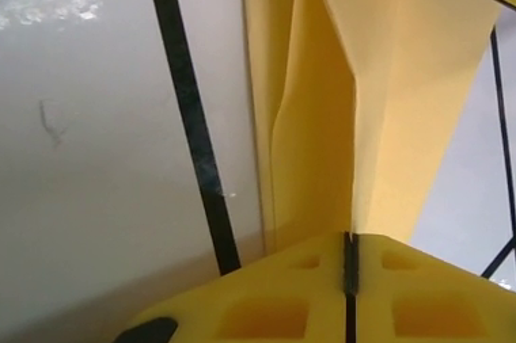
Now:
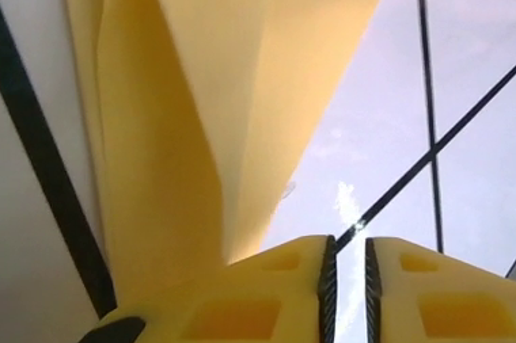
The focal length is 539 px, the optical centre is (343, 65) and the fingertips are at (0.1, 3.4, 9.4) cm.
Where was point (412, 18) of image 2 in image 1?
[491, 104]
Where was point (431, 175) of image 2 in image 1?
[515, 264]
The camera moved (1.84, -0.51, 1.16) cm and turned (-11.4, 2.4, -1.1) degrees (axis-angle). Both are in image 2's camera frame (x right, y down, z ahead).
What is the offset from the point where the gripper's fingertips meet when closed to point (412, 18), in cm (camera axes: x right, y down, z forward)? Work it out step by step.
Match in image 1: (491, 104)
Lens distortion: small
Corrected for the turn = (491, 104) rotated by (11.4, -2.4, 1.1) degrees = (468, -1)
Disparity in x = 468 − 412 = 56 px
Pixels from centre = 468 − 343 = 125 px
Depth = (focal length × move right − pixels from centre × move ahead) ÷ disparity = (539 × 1.84 − 125 × 1.16) ÷ 56 = (991.76 − 145) ÷ 56 = 846.76 ÷ 56 = 15.1 cm
Right of the camera = (x − centre x) × depth ÷ focal length = (412 − 343) × 15.1 ÷ 539 = 1.9 cm
Down from the camera = (y − centre y) × depth ÷ focal length = (18 − 65) × 15.1 ÷ 539 = -1.3 cm
Offset = (right, down, depth) − fingertips = (1.9, -1.3, 15.1) − (0.1, 3.4, 9.4) = (1.8, -4.7, 5.7) cm
If I closed now, would that point be between the fingertips? no
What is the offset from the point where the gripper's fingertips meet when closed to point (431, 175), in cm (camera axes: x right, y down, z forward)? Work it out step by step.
Match in image 1: (515, 264)
Lens distortion: small
Corrected for the turn = (515, 264) rotated by (11.4, -2.4, 1.1) degrees = (480, 150)
Disparity in x = 480 − 431 = 49 px
Pixels from centre = 480 − 343 = 137 px
Depth = (focal length × move right − pixels from centre × move ahead) ÷ disparity = (539 × 1.84 − 137 × 1.16) ÷ 49 = (991.76 − 158.92) ÷ 49 = 832.84 ÷ 49 = 17.0 cm
Right of the camera = (x − centre x) × depth ÷ focal length = (431 − 343) × 17.0 ÷ 539 = 2.8 cm
Down from the camera = (y − centre y) × depth ÷ focal length = (175 − 65) × 17.0 ÷ 539 = 3.5 cm
Offset = (right, down, depth) − fingertips = (2.8, 3.5, 17.0) − (0.1, 3.4, 9.4) = (2.7, 0.1, 7.6) cm
If I closed now, would that point be between the fingertips? no
